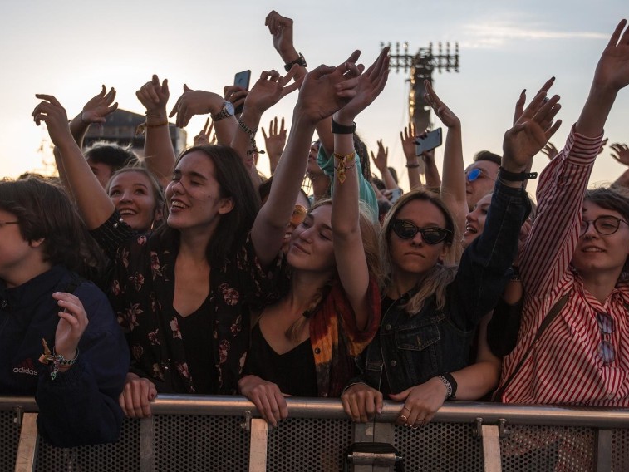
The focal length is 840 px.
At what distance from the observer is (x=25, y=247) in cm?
314

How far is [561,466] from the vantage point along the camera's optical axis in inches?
114

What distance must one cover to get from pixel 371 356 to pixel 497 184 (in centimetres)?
84

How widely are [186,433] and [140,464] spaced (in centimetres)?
19

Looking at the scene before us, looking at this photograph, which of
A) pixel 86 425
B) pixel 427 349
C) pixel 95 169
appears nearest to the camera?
pixel 86 425

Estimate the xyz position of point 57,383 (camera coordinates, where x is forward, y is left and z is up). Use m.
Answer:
(2.70, 0.82, -0.47)

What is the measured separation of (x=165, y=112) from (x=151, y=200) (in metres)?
0.65

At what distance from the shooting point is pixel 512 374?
3.32 metres

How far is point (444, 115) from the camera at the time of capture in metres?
5.16

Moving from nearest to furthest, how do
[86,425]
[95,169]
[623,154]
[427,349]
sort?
[86,425] → [427,349] → [95,169] → [623,154]

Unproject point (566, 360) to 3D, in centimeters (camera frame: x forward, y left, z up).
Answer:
(320, -96, -48)

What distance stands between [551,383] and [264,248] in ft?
4.10

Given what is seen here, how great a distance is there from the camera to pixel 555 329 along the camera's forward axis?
3.27 m

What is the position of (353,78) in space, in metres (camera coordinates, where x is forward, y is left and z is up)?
(3.18, -0.15, 0.60)

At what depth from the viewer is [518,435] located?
2.85 meters

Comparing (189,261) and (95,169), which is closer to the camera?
(189,261)

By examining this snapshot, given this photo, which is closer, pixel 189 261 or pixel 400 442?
pixel 400 442

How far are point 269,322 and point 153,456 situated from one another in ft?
2.78

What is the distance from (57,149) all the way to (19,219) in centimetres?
79

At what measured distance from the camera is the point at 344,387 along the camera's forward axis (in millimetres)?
3342

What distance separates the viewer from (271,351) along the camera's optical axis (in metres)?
3.41

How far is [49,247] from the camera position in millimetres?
3220

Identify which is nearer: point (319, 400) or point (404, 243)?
point (319, 400)
